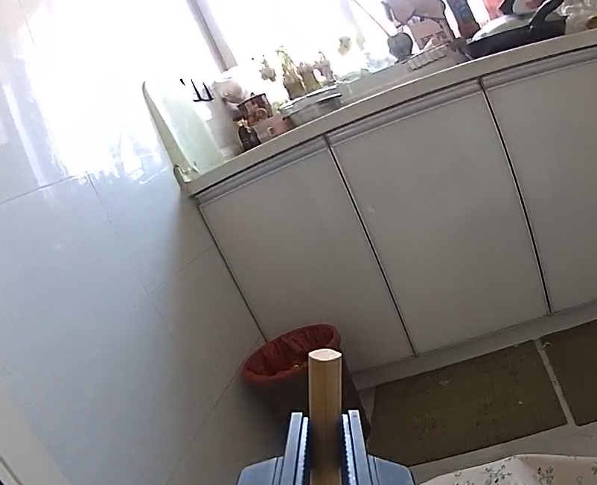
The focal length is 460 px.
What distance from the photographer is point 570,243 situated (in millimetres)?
1031

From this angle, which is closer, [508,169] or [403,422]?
[508,169]

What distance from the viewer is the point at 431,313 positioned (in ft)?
3.89

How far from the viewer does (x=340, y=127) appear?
43.05 inches

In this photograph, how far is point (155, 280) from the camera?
98.5 cm

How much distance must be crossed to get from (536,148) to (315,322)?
754 millimetres

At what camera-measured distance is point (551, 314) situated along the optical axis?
1107mm

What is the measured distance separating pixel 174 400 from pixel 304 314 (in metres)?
0.49

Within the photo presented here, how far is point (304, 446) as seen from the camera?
96 millimetres

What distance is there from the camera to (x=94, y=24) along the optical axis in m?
1.06

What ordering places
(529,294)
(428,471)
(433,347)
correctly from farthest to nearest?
(433,347) → (529,294) → (428,471)

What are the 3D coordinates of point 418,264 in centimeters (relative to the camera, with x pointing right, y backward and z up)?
(30.8, -115.2, -5.1)

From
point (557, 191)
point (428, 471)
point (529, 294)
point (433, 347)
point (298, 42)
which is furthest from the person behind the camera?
point (298, 42)

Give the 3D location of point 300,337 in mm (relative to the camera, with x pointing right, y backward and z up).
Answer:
(4, -1220, -254)

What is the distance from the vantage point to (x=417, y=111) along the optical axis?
1039 mm

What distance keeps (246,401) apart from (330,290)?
0.37 meters

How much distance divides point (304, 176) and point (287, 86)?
66.8 centimetres

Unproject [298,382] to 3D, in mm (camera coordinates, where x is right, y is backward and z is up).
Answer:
(-2, -1001, -314)

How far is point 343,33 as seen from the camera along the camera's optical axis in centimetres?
161.6

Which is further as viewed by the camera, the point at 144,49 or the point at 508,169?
the point at 144,49

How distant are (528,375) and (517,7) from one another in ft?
3.42

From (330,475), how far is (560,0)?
1116mm
